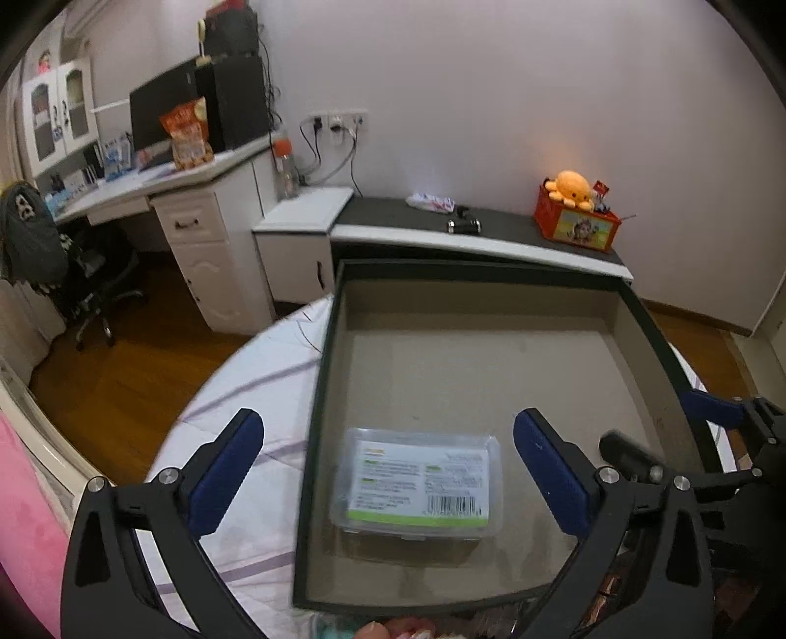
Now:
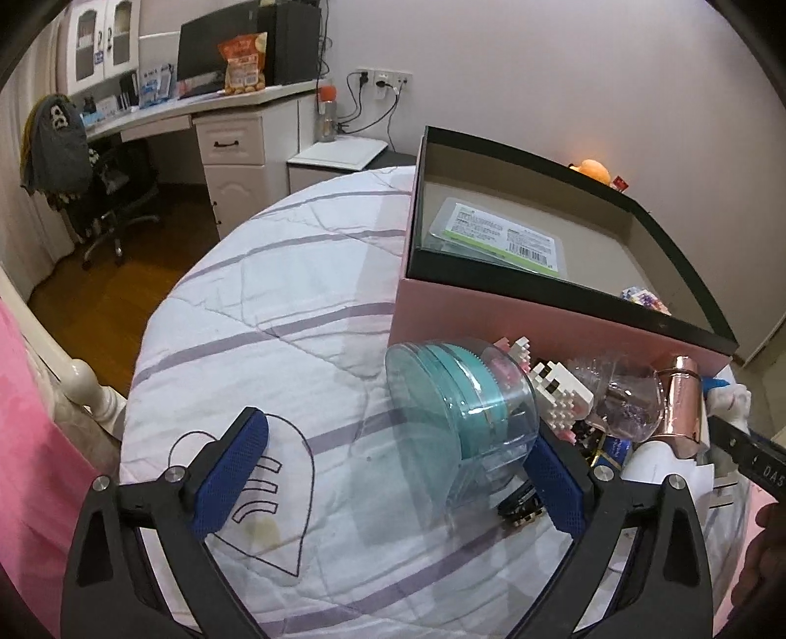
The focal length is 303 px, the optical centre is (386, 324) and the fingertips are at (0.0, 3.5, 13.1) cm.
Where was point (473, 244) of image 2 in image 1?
[381, 521]
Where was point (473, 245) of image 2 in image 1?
[381, 521]
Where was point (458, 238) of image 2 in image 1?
[363, 517]
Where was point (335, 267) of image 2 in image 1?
[256, 505]
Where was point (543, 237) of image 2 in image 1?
[473, 454]
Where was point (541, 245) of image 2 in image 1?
[470, 475]
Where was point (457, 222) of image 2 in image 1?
[362, 487]
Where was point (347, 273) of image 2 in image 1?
[268, 512]
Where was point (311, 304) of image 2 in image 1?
[242, 553]
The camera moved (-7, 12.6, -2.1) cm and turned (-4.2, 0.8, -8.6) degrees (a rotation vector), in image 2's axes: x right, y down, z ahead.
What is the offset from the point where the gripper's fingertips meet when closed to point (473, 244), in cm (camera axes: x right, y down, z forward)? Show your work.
In image 1: (381, 521)
Lens distortion: too large to triangulate
Depth ~ 15.9 cm
Right of the camera ~ 4.9 cm
Down from the camera ~ -4.4 cm
Offset = (right, down, depth) - fingertips = (4.9, -4.4, 15.9) - (0.0, 3.5, 13.1) = (4.9, -7.9, 2.8) cm
If I closed now, would that point be between the fingertips? no
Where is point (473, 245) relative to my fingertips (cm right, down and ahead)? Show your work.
In image 1: (381, 521)
Lens distortion: too large to triangulate
Depth ~ 15.8 cm
Right of the camera ~ 4.8 cm
Down from the camera ~ -4.4 cm
Offset = (right, down, depth) - fingertips = (4.8, -4.4, 15.8) - (0.0, 3.5, 13.1) = (4.8, -7.9, 2.7) cm
If I closed now, would that point be between the fingertips? no
